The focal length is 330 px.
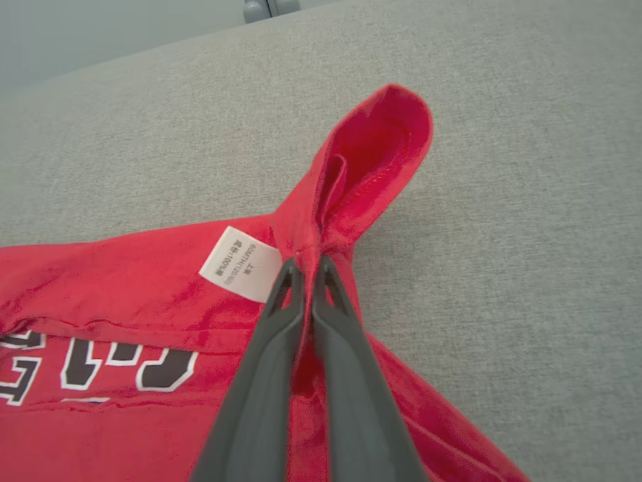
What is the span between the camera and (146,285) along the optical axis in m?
0.17

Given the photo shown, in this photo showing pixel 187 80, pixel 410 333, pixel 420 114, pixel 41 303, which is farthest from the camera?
pixel 187 80

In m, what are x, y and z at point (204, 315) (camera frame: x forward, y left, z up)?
(0.163, 0.059, -0.038)

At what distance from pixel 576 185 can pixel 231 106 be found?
0.736 ft

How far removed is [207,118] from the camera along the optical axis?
0.25 metres

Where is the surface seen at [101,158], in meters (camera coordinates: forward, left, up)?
(0.247, 0.173, 0.065)

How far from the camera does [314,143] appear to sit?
214mm

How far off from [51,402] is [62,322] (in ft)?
0.14

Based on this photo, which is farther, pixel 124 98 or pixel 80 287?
pixel 124 98

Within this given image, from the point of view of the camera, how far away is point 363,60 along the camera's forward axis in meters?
0.25

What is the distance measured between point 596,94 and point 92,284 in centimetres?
31.4

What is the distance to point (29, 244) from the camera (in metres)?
0.20

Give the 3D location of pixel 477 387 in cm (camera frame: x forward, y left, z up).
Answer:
(14.2, -6.5, -6.1)

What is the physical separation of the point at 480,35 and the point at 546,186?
136mm

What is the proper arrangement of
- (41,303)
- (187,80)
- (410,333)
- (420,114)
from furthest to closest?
(187,80), (41,303), (410,333), (420,114)

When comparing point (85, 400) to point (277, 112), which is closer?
point (85, 400)

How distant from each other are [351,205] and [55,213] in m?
0.23

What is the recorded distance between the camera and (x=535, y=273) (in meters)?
0.16

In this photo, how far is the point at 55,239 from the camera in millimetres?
214

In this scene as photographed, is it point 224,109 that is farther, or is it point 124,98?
point 124,98

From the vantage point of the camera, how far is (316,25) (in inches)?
11.49

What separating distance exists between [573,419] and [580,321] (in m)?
0.04

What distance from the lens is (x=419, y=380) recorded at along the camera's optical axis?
13.6 cm
